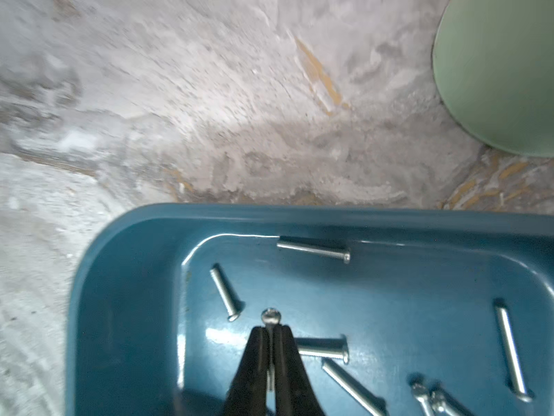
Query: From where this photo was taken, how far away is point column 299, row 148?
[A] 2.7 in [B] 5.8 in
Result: B
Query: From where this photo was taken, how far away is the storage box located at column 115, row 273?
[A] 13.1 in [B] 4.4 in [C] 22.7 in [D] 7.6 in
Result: B
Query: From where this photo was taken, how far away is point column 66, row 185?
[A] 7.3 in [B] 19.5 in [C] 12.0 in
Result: A
